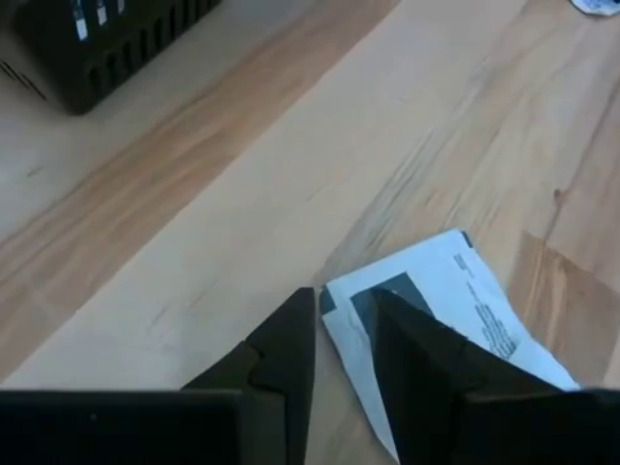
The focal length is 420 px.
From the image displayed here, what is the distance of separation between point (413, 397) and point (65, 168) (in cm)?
11.7

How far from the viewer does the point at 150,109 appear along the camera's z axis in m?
0.14

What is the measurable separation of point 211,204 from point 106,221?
30mm

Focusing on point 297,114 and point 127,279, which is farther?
point 297,114

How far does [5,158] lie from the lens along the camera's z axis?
0.12 m

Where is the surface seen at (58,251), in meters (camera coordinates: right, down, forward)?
(-0.070, 0.005, 0.115)

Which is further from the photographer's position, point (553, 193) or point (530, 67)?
point (530, 67)

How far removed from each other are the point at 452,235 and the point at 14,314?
0.418 feet

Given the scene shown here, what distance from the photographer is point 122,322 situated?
10.9 centimetres

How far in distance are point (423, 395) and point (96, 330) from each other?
0.274 ft

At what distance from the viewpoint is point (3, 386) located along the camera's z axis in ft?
0.32

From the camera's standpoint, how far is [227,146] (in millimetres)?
139

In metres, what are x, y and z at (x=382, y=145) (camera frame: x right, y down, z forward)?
(0.026, -0.031, 0.150)

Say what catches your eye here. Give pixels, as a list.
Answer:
- white packet (457,322)

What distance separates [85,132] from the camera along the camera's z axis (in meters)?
0.13

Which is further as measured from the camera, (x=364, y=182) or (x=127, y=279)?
(x=364, y=182)

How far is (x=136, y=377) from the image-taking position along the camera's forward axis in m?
0.10

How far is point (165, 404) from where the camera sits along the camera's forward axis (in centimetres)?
3.4
